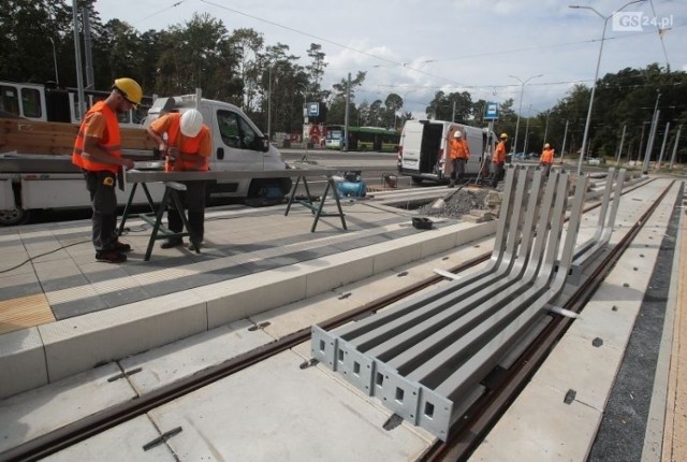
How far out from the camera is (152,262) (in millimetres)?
4496

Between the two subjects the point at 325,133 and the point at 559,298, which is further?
the point at 325,133

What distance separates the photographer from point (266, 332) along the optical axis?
144 inches

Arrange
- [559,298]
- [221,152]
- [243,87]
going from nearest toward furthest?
[559,298]
[221,152]
[243,87]

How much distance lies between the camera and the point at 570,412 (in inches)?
111

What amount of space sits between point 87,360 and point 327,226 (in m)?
4.44

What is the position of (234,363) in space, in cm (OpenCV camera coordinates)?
(-84, 102, 309)

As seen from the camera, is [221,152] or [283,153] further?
[283,153]

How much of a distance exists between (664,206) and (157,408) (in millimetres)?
18763

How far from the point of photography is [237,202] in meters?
9.33

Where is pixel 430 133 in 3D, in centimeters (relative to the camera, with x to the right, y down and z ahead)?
(346, -384, 1586)

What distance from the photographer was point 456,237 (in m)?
7.14

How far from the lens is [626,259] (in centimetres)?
708

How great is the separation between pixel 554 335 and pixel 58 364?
4.19 m

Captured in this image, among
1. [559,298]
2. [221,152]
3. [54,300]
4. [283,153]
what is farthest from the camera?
[283,153]

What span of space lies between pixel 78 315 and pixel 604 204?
8.19m

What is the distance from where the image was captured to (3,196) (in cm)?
622

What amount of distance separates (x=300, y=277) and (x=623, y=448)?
3004 mm

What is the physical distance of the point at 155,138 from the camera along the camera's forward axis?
529cm

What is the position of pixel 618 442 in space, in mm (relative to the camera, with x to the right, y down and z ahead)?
(1788, 1370, 2605)

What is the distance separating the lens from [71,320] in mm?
3047

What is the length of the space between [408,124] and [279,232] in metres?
11.6

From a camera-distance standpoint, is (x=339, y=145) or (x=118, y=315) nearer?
(x=118, y=315)
